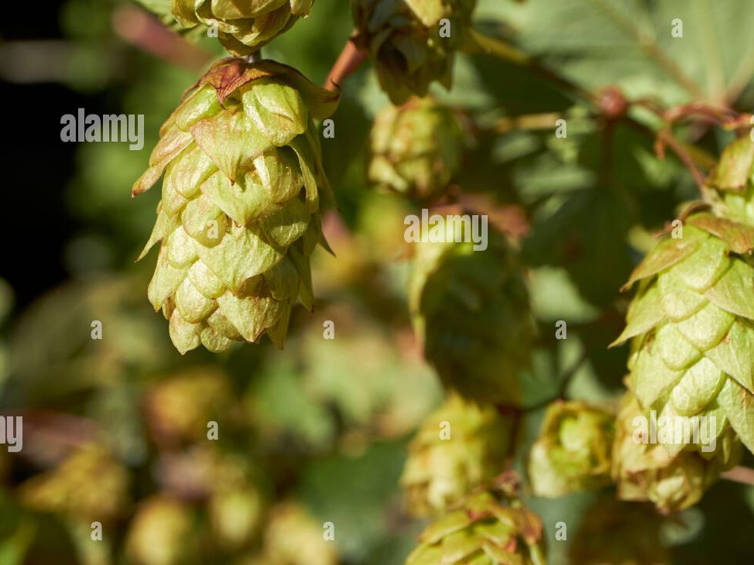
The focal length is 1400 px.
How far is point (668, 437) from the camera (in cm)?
20.3
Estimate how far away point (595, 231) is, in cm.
24.6
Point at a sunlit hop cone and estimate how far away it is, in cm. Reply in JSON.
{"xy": [237, 204], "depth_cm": 18.9}
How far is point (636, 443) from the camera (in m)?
0.211
